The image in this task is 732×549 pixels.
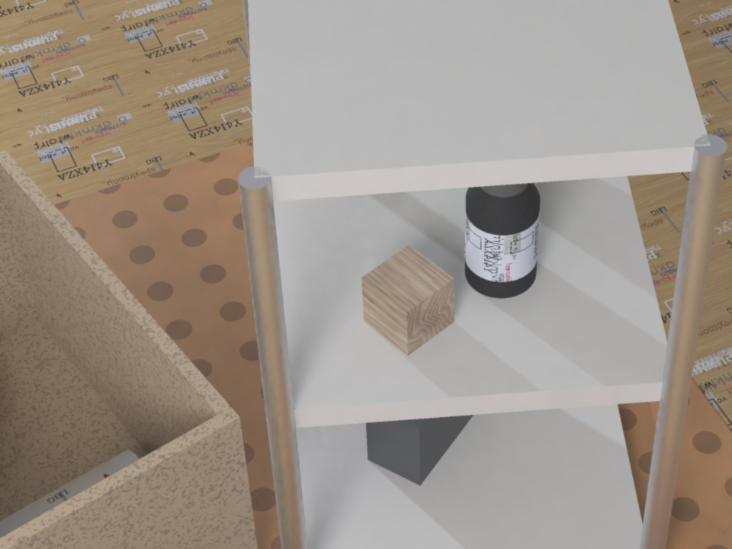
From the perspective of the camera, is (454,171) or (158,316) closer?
(454,171)

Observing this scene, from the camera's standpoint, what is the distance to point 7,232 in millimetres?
1299

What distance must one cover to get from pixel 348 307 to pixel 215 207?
0.379m

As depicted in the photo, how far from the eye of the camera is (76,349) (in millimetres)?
1317

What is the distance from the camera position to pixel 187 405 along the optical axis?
114.1 cm

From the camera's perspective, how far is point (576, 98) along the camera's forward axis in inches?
37.32

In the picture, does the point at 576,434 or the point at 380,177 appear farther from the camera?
the point at 576,434

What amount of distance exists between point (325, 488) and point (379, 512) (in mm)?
42

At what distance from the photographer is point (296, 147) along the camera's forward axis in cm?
93.0

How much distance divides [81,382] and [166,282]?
0.115 m

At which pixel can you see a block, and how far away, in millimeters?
(408, 300), 1055 millimeters

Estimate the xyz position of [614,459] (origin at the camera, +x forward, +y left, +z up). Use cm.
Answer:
(125.2, -17.2, -12.8)

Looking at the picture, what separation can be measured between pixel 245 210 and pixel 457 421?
38.1cm

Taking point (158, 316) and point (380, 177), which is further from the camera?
point (158, 316)

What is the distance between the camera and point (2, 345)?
1362 mm

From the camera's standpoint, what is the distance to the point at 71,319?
1289mm

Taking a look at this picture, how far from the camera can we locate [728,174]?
2544 millimetres

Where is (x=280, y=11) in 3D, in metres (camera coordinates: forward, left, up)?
(1.006, 0.047, 0.146)
